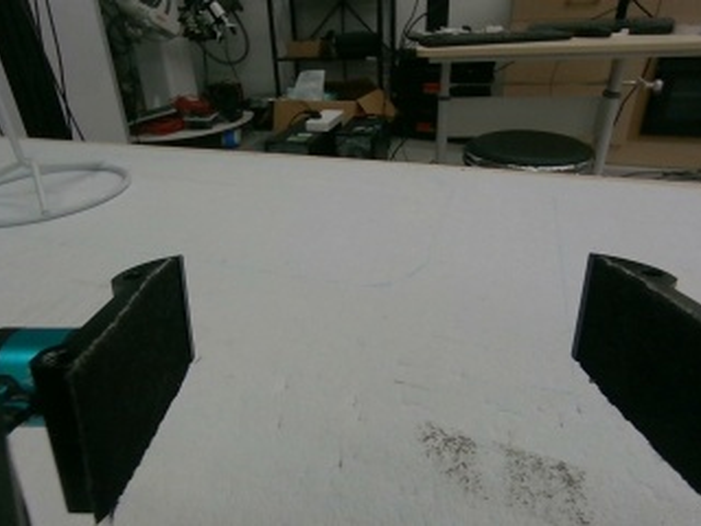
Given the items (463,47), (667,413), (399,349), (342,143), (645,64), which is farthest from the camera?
(645,64)

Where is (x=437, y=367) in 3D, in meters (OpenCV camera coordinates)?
(0.035, 0.042, 0.194)

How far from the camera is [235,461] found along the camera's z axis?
0.156m

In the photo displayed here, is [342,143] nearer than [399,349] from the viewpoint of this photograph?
No

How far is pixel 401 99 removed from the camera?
2.754 m

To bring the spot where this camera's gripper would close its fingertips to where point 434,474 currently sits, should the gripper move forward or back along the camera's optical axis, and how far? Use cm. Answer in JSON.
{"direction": "forward", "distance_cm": 3.8}

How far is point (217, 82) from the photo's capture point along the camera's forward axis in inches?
121.39

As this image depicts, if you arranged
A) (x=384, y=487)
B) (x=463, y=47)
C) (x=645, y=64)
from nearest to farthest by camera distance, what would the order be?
(x=384, y=487), (x=463, y=47), (x=645, y=64)

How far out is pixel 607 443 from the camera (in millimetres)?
159

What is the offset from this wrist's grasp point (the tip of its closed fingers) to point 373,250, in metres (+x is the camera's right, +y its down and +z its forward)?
(0.009, -0.014, 0.170)

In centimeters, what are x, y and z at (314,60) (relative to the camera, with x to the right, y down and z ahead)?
(-22.4, -124.7, 291.4)

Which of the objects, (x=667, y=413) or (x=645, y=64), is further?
(x=645, y=64)

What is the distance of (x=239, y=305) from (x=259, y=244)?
0.066 metres

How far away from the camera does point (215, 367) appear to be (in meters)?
0.197

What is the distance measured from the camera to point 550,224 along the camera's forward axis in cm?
30.6

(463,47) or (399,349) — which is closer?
(399,349)

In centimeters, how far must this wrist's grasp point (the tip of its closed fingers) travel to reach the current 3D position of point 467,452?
7.9

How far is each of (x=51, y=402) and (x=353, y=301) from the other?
0.182 m

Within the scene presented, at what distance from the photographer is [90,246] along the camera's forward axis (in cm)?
30.0

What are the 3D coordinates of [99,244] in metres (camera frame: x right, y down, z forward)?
(-0.163, -0.012, 0.302)

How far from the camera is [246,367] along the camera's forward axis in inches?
7.75

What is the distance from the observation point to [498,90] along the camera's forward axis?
2.448 meters

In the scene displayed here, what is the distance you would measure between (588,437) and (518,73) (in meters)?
2.533

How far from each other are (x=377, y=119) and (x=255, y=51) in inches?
58.12

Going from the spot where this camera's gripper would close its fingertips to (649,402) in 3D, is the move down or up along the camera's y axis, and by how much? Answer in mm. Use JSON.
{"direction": "down", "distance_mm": 18}

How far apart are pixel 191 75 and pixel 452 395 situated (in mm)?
2971

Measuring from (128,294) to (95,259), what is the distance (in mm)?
240
